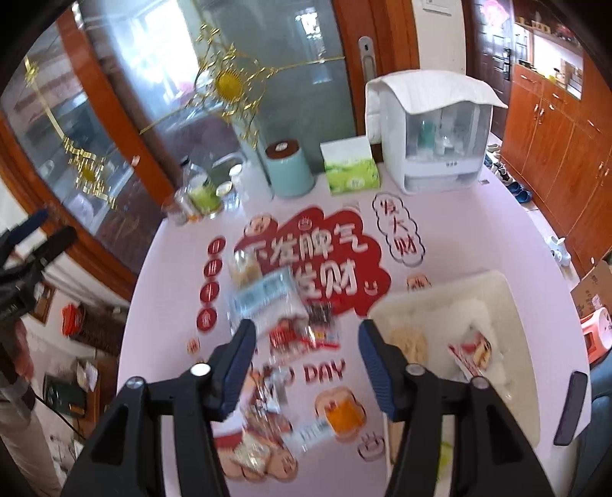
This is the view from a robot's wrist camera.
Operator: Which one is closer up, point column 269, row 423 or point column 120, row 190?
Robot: point column 269, row 423
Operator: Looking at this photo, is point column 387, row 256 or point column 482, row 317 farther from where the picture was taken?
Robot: point column 387, row 256
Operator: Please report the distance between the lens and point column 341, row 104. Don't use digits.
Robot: fifty-one centimetres
